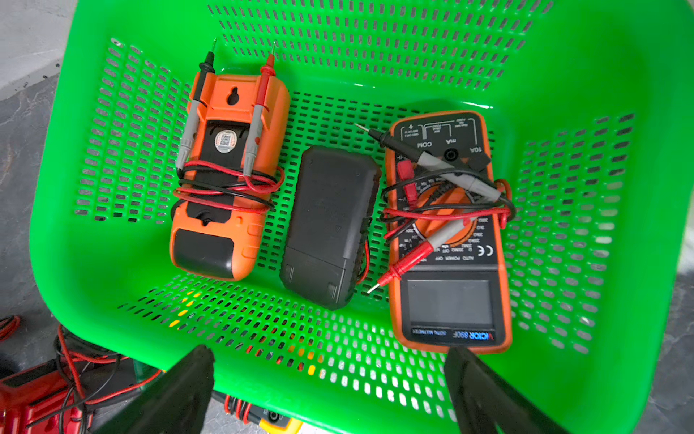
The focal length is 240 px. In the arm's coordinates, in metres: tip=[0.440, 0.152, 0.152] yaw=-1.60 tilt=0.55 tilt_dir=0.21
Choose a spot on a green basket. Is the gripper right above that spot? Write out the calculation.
Green basket: at (572, 74)
Spot straight below the gripper: (354, 293)
Error right in the image ≈ 0.145 m
Error up in the image ≈ 0.143 m
Image right, in the arm's axes = (cos(yaw), sin(yaw)) = (cos(-1.60), sin(-1.60)) = (-0.029, -1.000)
Image up, in the arm's axes = (-sin(yaw), cos(yaw)) = (1.000, -0.029)
Move = error right × image right + error up × image up = 0.145 × (-0.029, -1.000) + 0.143 × (1.000, -0.029) = (0.139, -0.149) m
Target = tip + move = (0.440, 0.152) + (0.139, -0.149) = (0.579, 0.003) m
Distance to move = √(0.139² + (-0.149)²) = 0.204 m
Lined up (within 0.02 m)? 0.204 ≥ 0.02, so no
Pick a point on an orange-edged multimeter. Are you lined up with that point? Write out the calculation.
Orange-edged multimeter: at (218, 217)
Spot straight below the gripper: (354, 293)
Error right in the image ≈ -0.109 m
Error up in the image ≈ 0.057 m
Image right, in the arm's axes = (cos(yaw), sin(yaw)) = (cos(-1.60), sin(-1.60)) = (-0.029, -1.000)
Image up, in the arm's axes = (-sin(yaw), cos(yaw)) = (1.000, -0.029)
Move = error right × image right + error up × image up = -0.109 × (-0.029, -1.000) + 0.057 × (1.000, -0.029) = (0.060, 0.107) m
Target = tip + move = (0.440, 0.152) + (0.060, 0.107) = (0.500, 0.259) m
Distance to move = √(0.060² + 0.107²) = 0.123 m
Lined up (within 0.02 m)? 0.123 ≥ 0.02, so no
